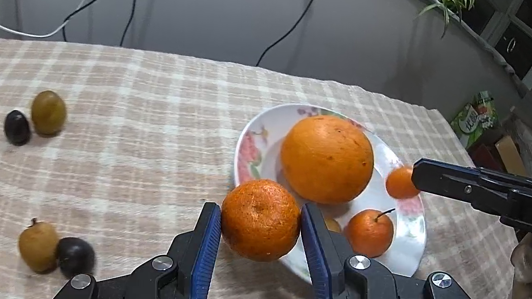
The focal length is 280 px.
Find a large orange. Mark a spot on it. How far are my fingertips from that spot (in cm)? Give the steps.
Where the fingertips would meet: pixel (260, 211), depth ≈ 13.1 cm
Large orange: pixel (328, 159), depth ≈ 18.7 cm
Ahead = object depth - fingertip depth = 18.7 - 13.1 = 5.6 cm
Right of the fingertips ≈ 4.6 cm
Down from the fingertips ≈ -2.0 cm
Straight-line distance = sqrt(ahead^2 + right^2 + down^2) = sqrt(5.6^2 + 4.6^2 + (-2.0)^2) = 7.5 cm
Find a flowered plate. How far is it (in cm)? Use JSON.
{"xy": [260, 141], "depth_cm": 22.1}
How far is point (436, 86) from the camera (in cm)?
67.0
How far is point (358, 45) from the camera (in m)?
0.54
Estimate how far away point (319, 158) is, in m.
0.19
